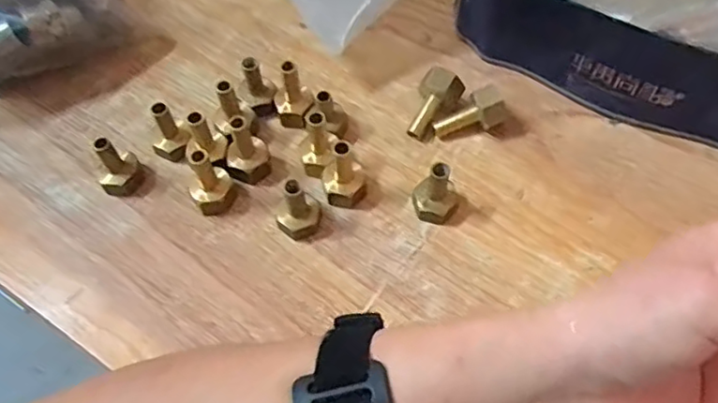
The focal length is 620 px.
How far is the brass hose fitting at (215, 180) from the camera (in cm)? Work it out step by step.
Endpoints: (188, 156), (227, 210)
Actual span ≈ 3.6 cm
Span in pixels = √((227 − 188)² + (210 − 156)²) = 67 px
Depth = focal length × actual span / span in pixels = 620 × 3.6 / 67 = 33.3 cm
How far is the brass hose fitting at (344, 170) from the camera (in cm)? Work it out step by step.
Endpoints: (343, 140), (343, 207)
Actual span ≈ 3.6 cm
Span in pixels = 207 − 140 = 67 px
Depth = focal length × actual span / span in pixels = 620 × 3.6 / 67 = 33.3 cm
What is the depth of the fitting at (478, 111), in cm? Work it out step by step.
Endpoints: (434, 132), (503, 99)
Actual span ≈ 4.5 cm
Span in pixels = √((503 − 434)² + (132 − 99)²) = 76 px
Depth = focal length × actual span / span in pixels = 620 × 4.5 / 76 = 36.7 cm
